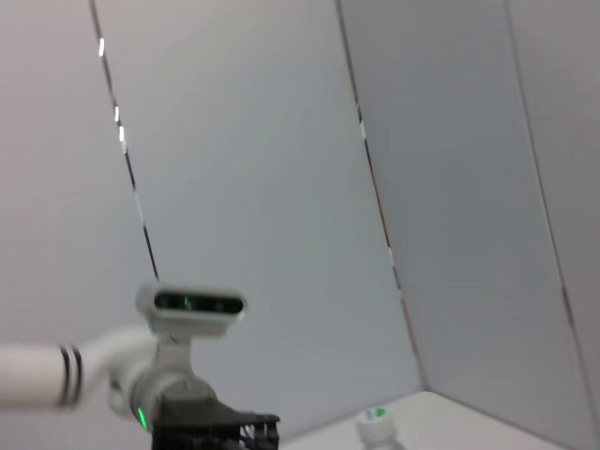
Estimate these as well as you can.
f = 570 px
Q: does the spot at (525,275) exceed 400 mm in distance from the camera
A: yes
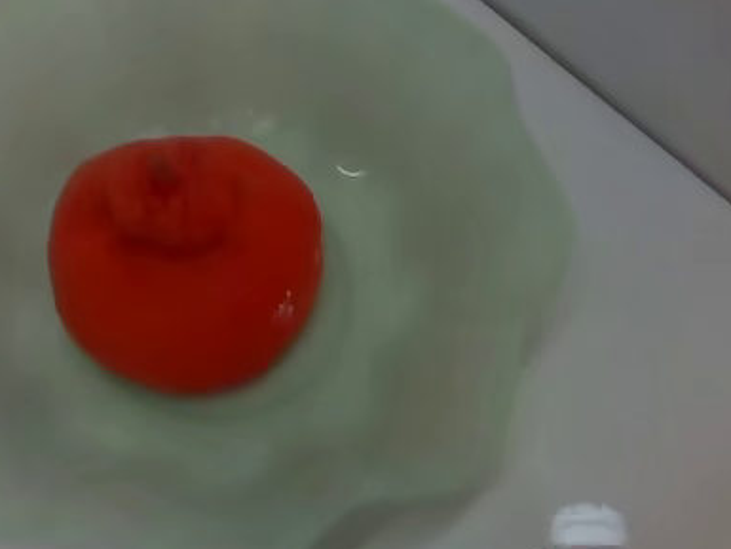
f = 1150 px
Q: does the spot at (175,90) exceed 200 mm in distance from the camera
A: yes
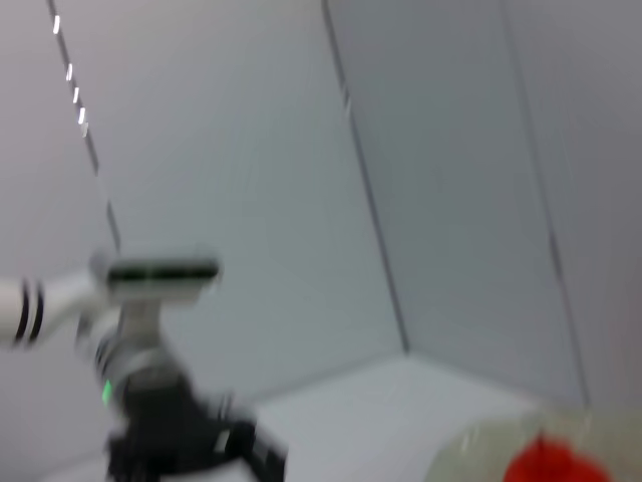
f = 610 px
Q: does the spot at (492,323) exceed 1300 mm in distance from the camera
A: no
